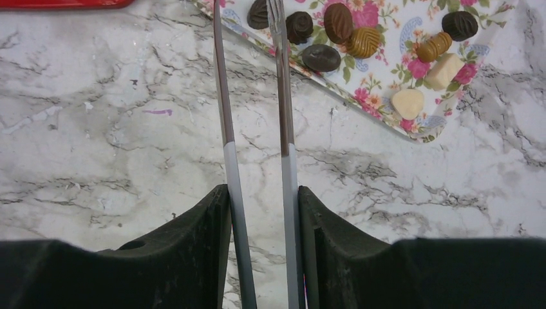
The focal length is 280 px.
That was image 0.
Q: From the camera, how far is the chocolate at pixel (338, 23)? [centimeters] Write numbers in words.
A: twenty-six centimetres
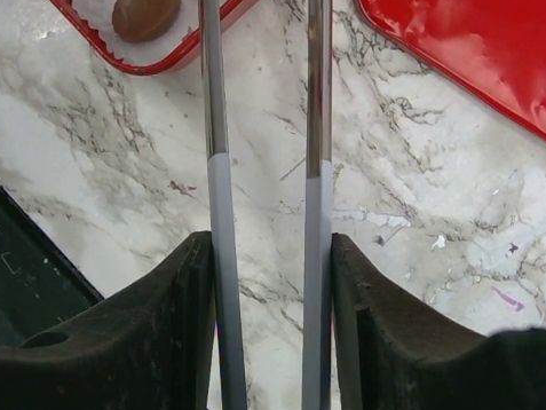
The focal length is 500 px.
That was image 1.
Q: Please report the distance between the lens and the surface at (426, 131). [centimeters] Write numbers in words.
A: twenty-seven centimetres
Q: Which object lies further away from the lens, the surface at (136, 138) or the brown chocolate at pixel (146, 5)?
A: the surface at (136, 138)
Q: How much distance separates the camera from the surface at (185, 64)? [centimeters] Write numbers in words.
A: twenty-five centimetres
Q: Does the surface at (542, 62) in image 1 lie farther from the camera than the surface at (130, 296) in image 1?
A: yes
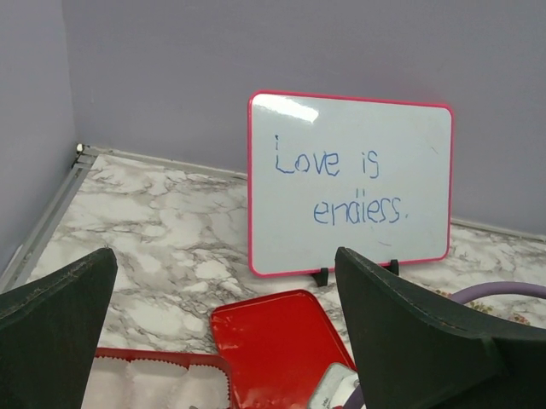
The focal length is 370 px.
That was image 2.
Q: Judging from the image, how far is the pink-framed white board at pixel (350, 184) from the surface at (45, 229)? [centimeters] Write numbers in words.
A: fifty-three centimetres
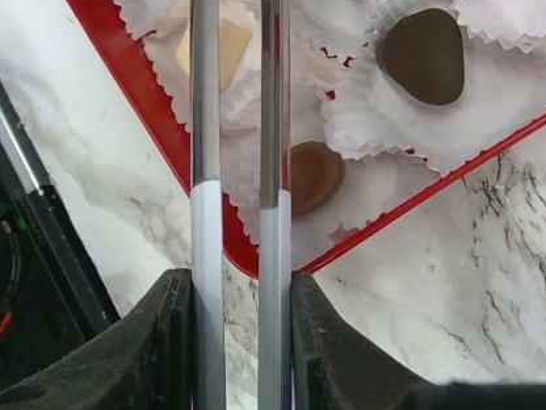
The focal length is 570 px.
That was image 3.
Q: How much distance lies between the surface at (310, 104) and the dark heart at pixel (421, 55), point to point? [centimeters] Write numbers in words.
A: four centimetres
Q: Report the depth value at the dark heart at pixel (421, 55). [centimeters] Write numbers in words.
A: twenty centimetres
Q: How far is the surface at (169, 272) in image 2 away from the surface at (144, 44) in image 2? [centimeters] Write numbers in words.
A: forty centimetres
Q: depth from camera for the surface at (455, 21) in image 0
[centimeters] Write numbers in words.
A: twenty-eight centimetres
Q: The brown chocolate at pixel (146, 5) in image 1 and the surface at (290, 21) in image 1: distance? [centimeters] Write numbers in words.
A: seven centimetres
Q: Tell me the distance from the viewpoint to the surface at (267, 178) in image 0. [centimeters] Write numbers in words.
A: thirty centimetres
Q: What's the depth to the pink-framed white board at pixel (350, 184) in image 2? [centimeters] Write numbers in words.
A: sixty-six centimetres
